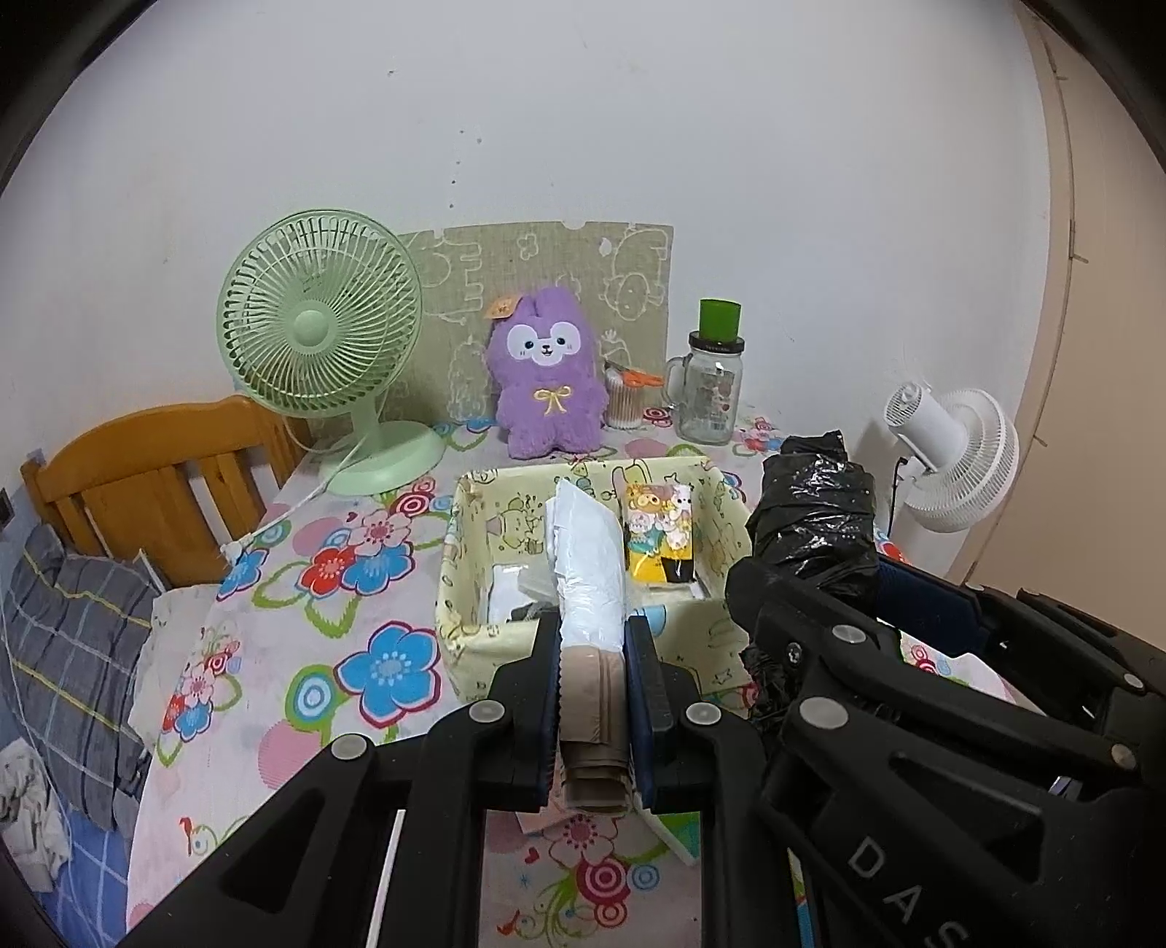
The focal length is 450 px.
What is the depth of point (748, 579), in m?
0.107
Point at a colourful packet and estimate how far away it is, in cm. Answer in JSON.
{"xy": [657, 511], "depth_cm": 32.1}
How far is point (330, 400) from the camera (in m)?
0.394
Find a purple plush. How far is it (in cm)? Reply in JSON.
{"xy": [540, 354], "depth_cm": 51.6}
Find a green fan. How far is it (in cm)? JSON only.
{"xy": [321, 301], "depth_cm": 32.1}
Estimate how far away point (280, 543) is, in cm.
40.4
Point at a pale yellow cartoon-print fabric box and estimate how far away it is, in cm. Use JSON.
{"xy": [495, 524], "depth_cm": 34.7}
